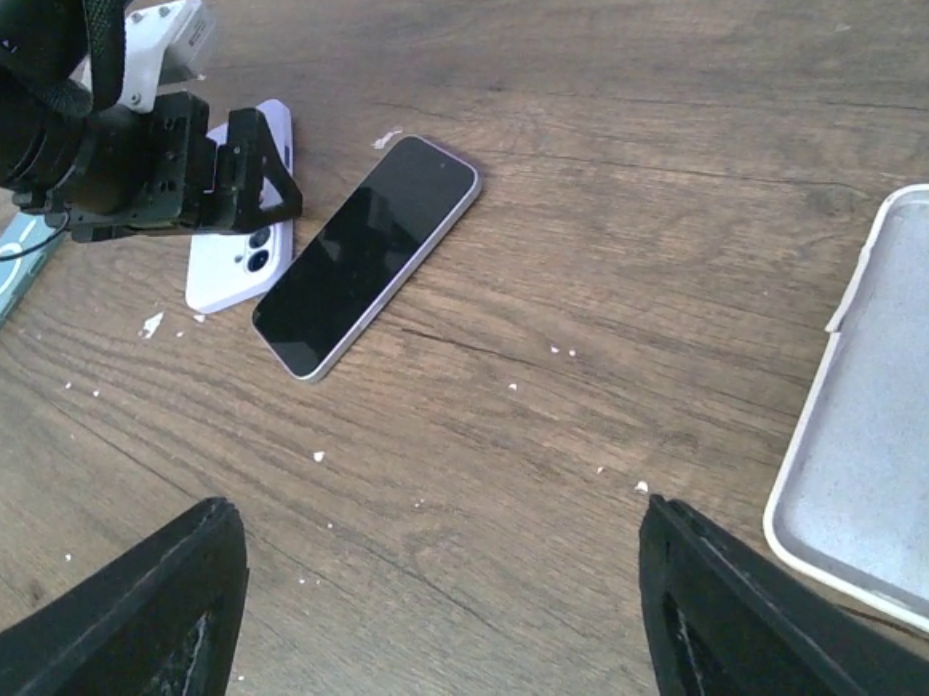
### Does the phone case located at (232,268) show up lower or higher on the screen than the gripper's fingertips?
Higher.

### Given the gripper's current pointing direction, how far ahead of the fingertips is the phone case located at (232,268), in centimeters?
28.5 centimeters.

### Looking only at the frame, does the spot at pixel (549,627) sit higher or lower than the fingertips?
Lower.

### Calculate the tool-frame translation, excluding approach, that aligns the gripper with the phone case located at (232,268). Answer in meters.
0.129 meters left and 0.066 meters down.

